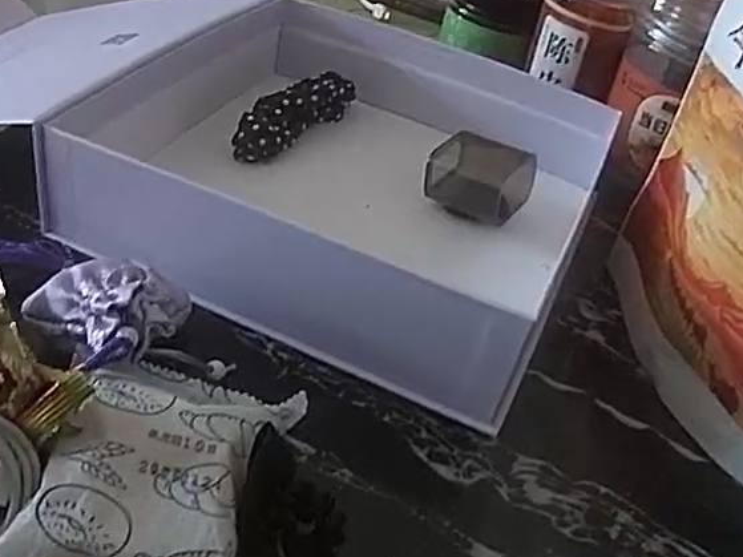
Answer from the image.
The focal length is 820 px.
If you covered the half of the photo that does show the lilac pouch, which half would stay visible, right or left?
right

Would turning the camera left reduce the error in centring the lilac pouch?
yes

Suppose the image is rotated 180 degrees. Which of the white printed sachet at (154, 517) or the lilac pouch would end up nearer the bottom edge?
the lilac pouch

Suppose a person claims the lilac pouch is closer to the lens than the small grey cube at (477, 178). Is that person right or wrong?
right

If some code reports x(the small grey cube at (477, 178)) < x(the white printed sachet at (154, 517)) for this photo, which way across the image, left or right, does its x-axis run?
left

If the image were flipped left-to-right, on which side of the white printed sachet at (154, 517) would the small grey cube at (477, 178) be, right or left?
left

